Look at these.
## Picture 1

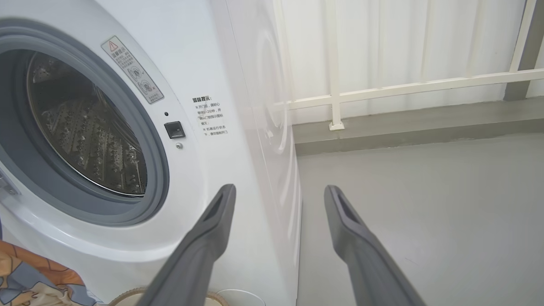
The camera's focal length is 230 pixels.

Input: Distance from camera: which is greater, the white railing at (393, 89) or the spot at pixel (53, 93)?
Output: the white railing at (393, 89)
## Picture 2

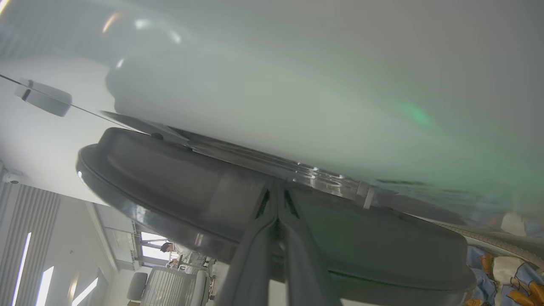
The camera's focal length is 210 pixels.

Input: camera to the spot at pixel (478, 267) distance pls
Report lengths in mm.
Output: 402 millimeters
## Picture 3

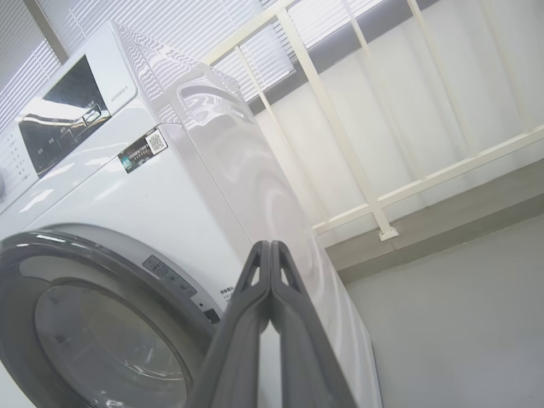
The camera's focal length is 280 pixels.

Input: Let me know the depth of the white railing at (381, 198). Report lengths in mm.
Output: 1208 millimeters
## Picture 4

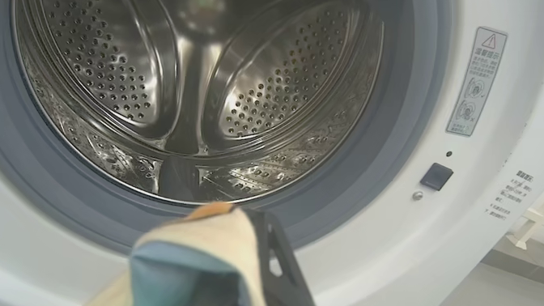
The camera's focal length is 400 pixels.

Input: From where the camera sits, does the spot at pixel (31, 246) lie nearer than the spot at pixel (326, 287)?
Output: yes
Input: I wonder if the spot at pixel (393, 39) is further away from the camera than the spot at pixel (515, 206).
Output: no
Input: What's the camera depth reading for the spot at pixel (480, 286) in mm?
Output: 1341 millimeters
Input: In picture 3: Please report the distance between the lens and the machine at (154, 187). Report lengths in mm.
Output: 327 millimeters
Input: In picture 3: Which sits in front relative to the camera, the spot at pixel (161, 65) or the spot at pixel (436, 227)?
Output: the spot at pixel (161, 65)
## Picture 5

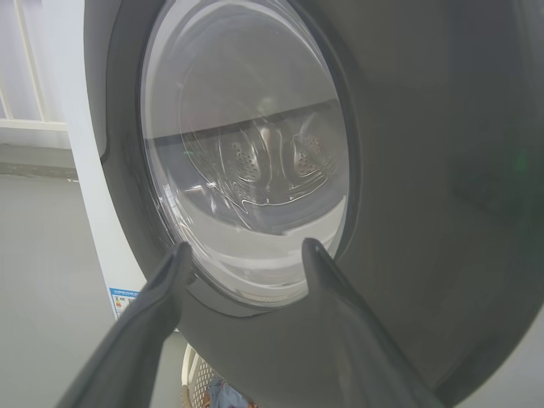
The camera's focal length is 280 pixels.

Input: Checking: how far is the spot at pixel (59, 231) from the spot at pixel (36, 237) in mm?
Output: 69 millimeters
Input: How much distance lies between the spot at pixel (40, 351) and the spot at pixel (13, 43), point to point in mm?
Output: 1277 millimeters
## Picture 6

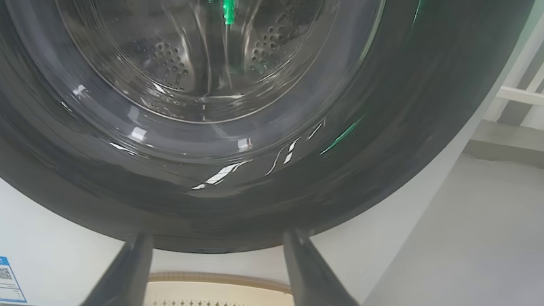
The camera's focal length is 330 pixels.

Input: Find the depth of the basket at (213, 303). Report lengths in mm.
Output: 442 millimeters
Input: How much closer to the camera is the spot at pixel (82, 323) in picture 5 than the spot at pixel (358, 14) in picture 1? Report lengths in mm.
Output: 424 millimeters
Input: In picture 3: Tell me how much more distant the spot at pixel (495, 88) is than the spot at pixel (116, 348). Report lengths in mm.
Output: 560 millimeters
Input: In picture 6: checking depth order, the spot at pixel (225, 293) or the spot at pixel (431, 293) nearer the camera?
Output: the spot at pixel (225, 293)
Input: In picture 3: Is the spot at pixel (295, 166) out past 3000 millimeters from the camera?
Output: no
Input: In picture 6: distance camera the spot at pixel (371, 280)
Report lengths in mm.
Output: 482 millimeters
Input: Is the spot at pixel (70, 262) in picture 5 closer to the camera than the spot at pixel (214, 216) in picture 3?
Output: no
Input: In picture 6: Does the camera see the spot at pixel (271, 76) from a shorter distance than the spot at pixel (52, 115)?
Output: no
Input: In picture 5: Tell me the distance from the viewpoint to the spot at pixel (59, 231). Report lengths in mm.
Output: 922 millimeters
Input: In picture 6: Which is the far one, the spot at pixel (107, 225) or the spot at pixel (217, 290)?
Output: the spot at pixel (217, 290)
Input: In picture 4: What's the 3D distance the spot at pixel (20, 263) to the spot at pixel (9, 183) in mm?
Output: 73 millimeters
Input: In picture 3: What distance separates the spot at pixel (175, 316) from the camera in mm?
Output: 302 millimeters
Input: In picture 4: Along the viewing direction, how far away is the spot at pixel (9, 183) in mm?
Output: 280 millimeters
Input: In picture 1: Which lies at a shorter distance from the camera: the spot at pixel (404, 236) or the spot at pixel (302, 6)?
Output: the spot at pixel (404, 236)
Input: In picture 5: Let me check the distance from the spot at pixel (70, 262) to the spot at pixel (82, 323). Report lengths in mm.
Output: 269 millimeters
